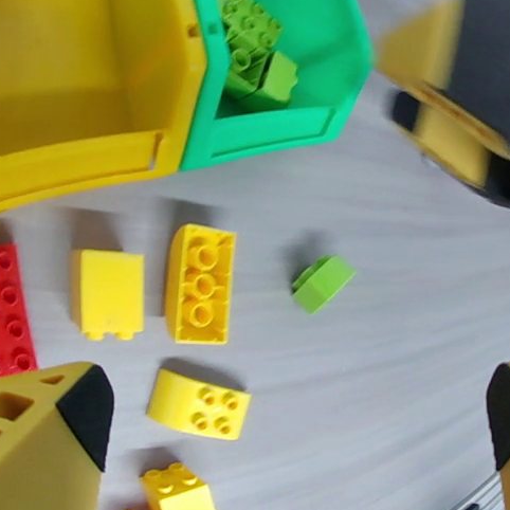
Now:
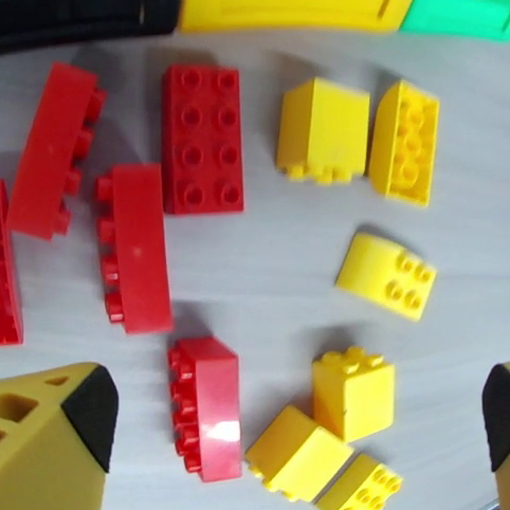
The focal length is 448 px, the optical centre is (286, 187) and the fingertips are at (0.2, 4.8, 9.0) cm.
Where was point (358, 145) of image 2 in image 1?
[132, 306]
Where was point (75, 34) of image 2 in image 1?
out of view
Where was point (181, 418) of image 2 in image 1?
out of view
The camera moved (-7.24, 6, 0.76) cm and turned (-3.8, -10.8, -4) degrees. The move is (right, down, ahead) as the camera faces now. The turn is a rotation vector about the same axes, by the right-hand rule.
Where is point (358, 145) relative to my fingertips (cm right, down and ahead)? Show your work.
Same point in image 1: (132, 306)
Lens distortion: too large to triangulate
Depth ≈ 21.0 cm
Right of the camera = (x − centre x) × depth / focal length = (358 − 286) × 21.0 / 448 = 3.4 cm
Down from the camera = (y − centre y) × depth / focal length = (145 − 187) × 21.0 / 448 = -2.0 cm
Offset = (right, down, depth) − fingertips = (3.4, -2.0, 21.0) − (0.2, 4.8, 9.0) = (3.2, -6.8, 12.0) cm
Is that point where the fingertips would close? no
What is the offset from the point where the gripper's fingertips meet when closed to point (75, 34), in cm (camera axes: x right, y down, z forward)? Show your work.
Same point in image 1: out of view, so can't triangulate
Depth ≈ 14.8 cm
Right of the camera ≈ -8.0 cm
Down from the camera ≈ -5.8 cm
Offset = (right, down, depth) − fingertips = (-8.0, -5.8, 14.8) − (0.2, 4.8, 9.0) = (-8.2, -10.6, 5.8) cm
Is that point where the fingertips would close? no
